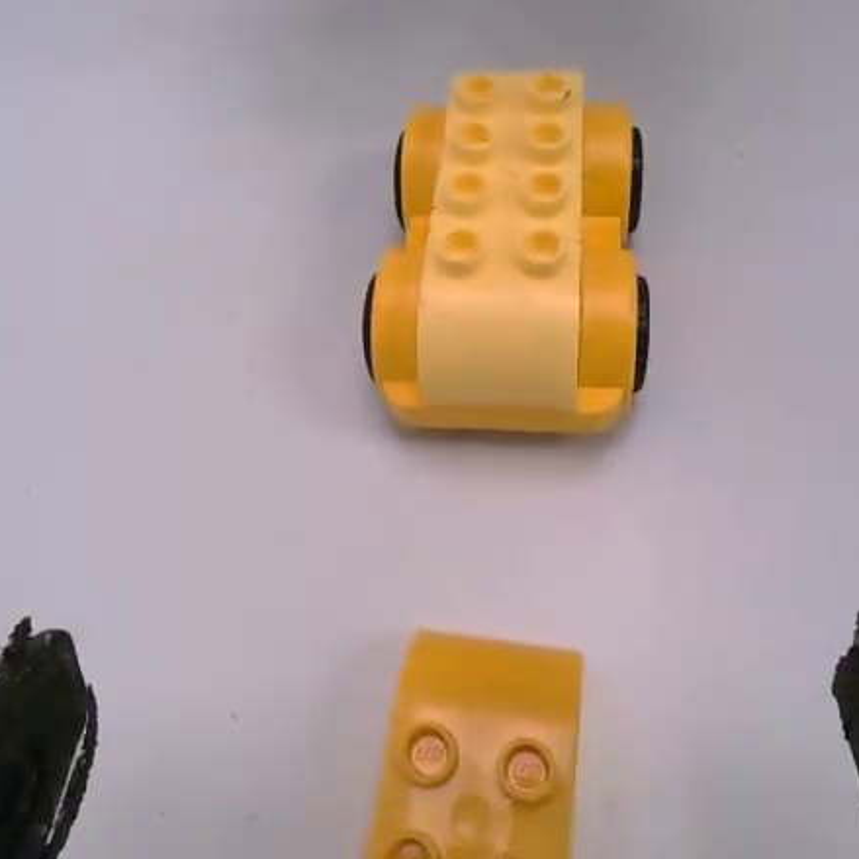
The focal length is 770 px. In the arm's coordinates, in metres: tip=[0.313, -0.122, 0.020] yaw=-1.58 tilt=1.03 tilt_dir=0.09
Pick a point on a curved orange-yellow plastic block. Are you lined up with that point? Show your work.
Curved orange-yellow plastic block: pixel (480, 756)
Where the gripper would land, going straight down: (487, 725)
Gap right in the image ≈ -0.001 m
Gap up in the image ≈ -0.005 m
Image right, in the arm's axes = (cos(yaw), sin(yaw)) = (cos(-1.58), sin(-1.58)) = (-0.009, -1.000)
Image up, in the arm's axes = (-sin(yaw), cos(yaw)) = (1.000, -0.009)
Move = gap right * image right + gap up * image up = -0.001 * (-0.009, -1.000) + (-0.005) * (1.000, -0.009) = (-0.005, 0.001) m
Goal = tip + move = (0.313, -0.122) + (-0.005, 0.001) = (0.308, -0.121) m
Distance to move = sqrt((-0.005)^2 + 0.001^2) = 0.005 m
Lined up (within 0.02 m)? 0.005 < 0.02, so yes
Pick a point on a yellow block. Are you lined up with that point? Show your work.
Yellow block: pixel (497, 300)
Where the gripper would land, going straight down: (487, 725)
Gap right in the image ≈ 0.006 m
Gap up in the image ≈ 0.074 m
Image right, in the arm's axes = (cos(yaw), sin(yaw)) = (cos(-1.58), sin(-1.58)) = (-0.009, -1.000)
Image up, in the arm's axes = (-sin(yaw), cos(yaw)) = (1.000, -0.009)
Move = gap right * image right + gap up * image up = 0.006 * (-0.009, -1.000) + 0.074 * (1.000, -0.009) = (0.074, -0.007) m
Goal = tip + move = (0.313, -0.122) + (0.074, -0.007) = (0.387, -0.129) m
Distance to move = sqrt(0.074^2 + (-0.007)^2) = 0.074 m
Lined up (within 0.02 m)? 0.074 >= 0.02, so no
